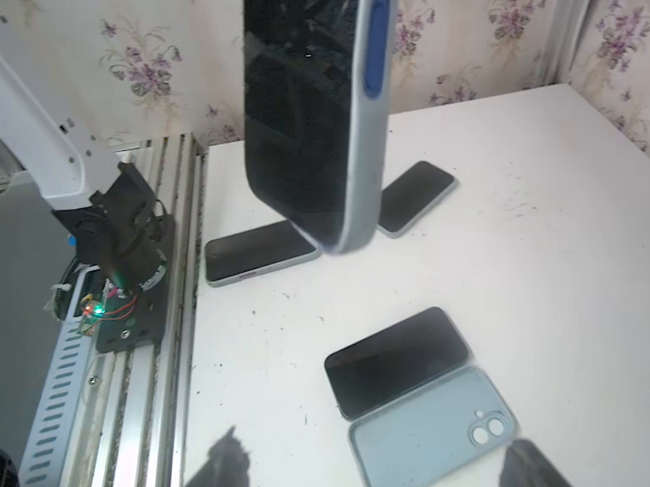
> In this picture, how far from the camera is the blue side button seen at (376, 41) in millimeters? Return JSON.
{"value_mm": 95}
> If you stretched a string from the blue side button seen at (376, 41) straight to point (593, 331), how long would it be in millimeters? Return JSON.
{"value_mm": 467}
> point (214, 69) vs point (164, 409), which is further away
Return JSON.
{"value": "point (214, 69)"}
